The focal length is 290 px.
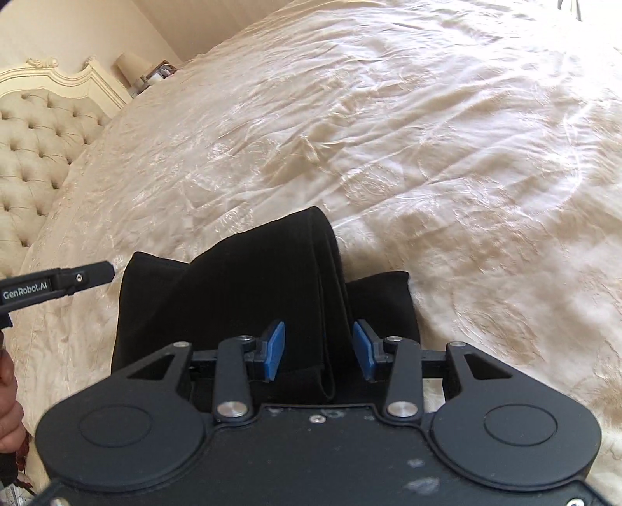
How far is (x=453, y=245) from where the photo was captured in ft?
0.690

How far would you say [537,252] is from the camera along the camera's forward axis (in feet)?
0.561

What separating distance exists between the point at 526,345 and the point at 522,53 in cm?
43.5

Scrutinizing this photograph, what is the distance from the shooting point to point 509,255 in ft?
0.600

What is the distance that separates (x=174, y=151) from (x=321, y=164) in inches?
16.51

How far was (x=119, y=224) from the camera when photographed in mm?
508

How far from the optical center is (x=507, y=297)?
173mm

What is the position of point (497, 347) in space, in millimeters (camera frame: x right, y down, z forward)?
(122, 64, 164)

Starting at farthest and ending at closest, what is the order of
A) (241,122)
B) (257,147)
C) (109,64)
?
1. (109,64)
2. (241,122)
3. (257,147)

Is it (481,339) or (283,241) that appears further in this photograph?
(283,241)

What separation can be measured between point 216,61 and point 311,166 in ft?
3.184

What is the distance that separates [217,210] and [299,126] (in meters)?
0.160

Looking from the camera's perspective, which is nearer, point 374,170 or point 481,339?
point 481,339

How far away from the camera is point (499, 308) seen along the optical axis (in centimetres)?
17.2

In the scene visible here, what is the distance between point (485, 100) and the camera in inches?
10.28

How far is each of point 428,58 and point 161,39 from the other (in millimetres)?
2621

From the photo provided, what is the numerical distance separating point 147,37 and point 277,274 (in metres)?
2.659

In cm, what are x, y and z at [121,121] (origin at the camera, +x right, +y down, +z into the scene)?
(-87.9, -59.2, 96.9)

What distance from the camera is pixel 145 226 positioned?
1.438ft

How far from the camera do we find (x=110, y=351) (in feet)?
1.108

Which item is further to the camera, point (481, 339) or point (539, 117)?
point (539, 117)

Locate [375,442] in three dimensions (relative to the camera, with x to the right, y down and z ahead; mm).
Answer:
(11, 36, 47)

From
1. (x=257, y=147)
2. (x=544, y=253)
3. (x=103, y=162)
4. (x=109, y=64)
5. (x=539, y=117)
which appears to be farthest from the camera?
(x=109, y=64)
